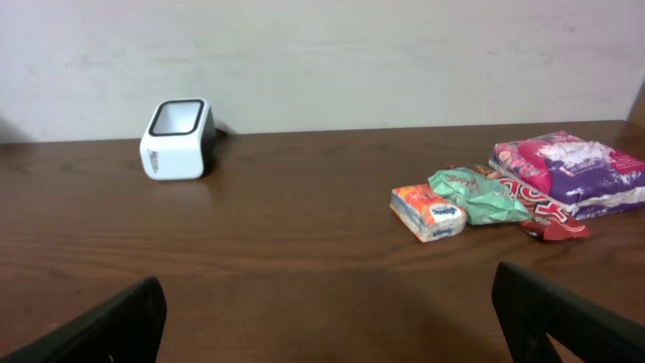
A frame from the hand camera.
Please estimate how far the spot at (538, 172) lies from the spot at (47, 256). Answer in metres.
0.551m

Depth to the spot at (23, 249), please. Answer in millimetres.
366mm

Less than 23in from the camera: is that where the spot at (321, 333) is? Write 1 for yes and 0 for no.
1

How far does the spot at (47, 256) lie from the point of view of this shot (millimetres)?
353mm

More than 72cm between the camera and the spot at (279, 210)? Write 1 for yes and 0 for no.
0

